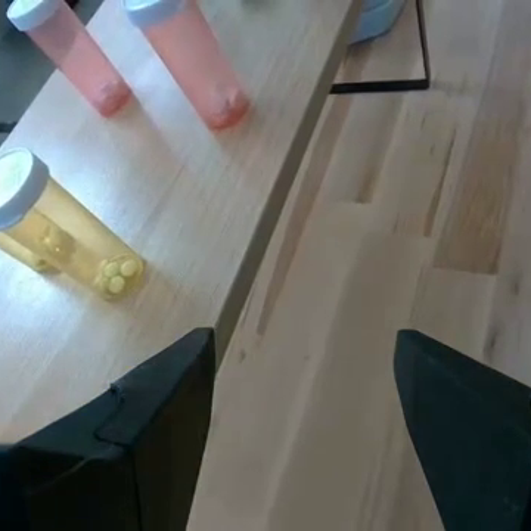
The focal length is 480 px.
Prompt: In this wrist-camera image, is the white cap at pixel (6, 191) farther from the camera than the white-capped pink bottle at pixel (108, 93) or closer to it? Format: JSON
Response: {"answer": "closer"}

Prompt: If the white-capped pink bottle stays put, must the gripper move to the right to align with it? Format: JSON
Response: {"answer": false}

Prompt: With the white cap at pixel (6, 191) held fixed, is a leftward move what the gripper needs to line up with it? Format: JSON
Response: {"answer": true}

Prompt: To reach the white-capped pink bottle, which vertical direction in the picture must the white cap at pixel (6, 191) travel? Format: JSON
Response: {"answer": "up"}

